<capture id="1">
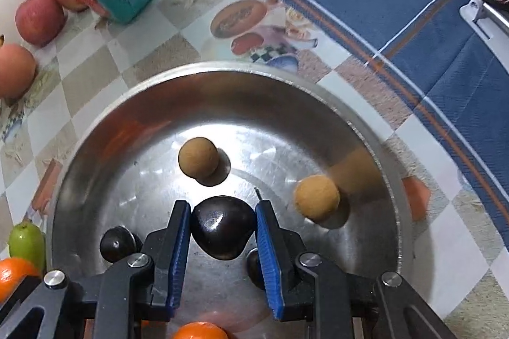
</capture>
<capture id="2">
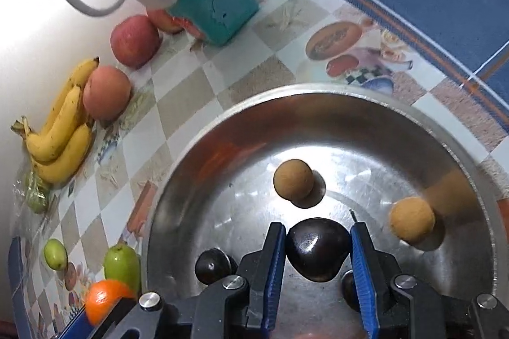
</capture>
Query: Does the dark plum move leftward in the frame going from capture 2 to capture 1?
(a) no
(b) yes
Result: b
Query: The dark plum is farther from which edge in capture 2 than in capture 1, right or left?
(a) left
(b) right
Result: a
